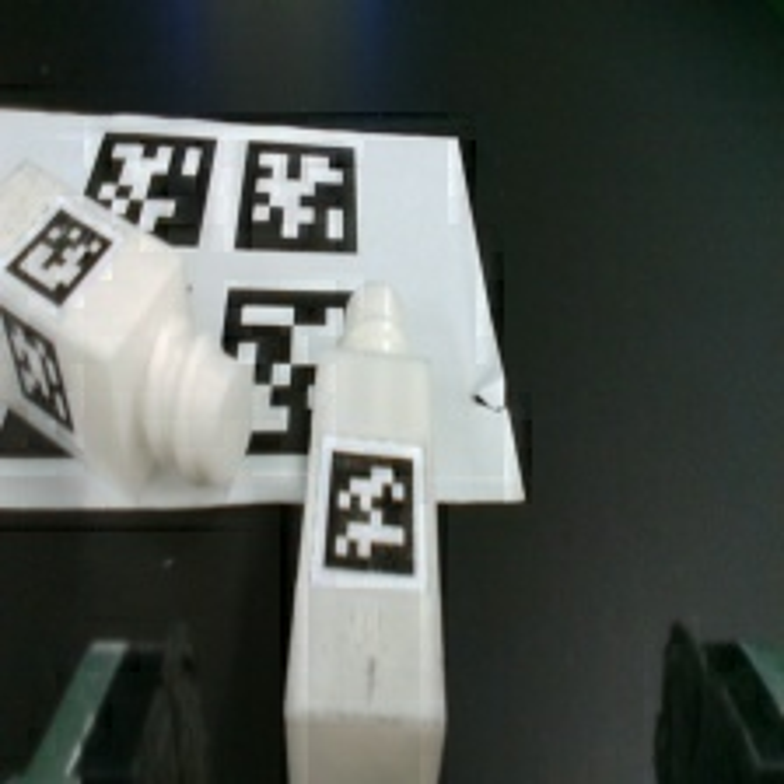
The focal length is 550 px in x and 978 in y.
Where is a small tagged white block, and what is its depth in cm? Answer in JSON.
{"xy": [365, 701], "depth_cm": 10.5}
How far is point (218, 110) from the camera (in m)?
0.260
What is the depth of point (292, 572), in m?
0.154
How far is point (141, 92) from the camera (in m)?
0.261
